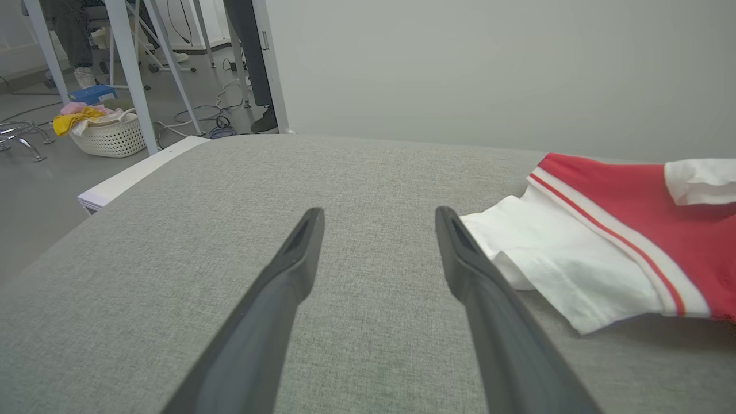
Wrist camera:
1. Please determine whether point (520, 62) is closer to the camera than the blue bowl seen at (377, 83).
blue bowl not visible
2. At which pixel can you see any white frame legs, and how far away, in cm?
(133, 75), 81.4 centimetres
3. Please tell me the depth of point (577, 57) as seen from the camera. Measure in cm.
46.9
4. How far is point (254, 315) from where the picture was taken, in cm?
6.4
